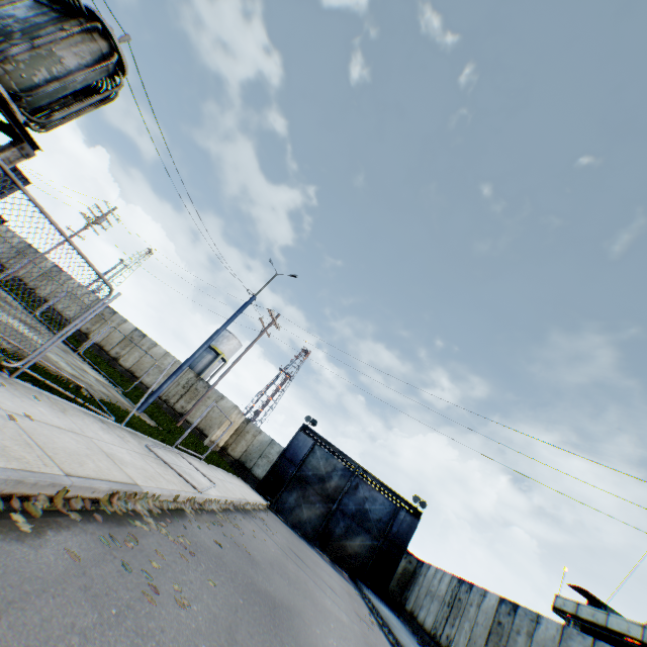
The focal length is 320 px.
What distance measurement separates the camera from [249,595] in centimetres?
539

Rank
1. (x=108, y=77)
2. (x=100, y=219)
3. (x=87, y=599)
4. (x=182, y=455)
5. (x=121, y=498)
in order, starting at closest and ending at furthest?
(x=87, y=599)
(x=121, y=498)
(x=108, y=77)
(x=182, y=455)
(x=100, y=219)

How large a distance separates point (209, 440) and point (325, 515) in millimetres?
10043

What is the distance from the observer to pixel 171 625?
3.20 m

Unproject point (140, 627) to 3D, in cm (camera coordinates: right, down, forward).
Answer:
(-162, 267, 285)

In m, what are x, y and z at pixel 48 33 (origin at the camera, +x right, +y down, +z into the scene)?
(-5.99, -6.30, 7.03)

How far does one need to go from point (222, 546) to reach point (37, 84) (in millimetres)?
10678

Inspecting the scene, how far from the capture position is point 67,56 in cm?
721

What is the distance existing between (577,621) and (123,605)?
28192mm

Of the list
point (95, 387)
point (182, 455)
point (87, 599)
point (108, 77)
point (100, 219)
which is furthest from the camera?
point (100, 219)

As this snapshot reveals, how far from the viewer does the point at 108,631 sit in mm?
2551

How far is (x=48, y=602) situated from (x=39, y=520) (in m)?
1.06

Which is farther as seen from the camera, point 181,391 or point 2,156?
point 181,391

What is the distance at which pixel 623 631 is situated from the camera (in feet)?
55.3

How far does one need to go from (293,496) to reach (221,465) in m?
7.15

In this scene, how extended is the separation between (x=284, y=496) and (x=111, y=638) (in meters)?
24.1

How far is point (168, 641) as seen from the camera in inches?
116

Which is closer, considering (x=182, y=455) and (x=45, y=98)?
(x=45, y=98)

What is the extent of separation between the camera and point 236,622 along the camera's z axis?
423cm

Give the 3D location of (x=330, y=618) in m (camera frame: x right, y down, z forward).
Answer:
(0.16, 7.31, 8.02)

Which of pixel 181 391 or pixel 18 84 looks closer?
pixel 18 84

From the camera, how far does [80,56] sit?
24.2 ft

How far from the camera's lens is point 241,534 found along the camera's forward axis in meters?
8.98
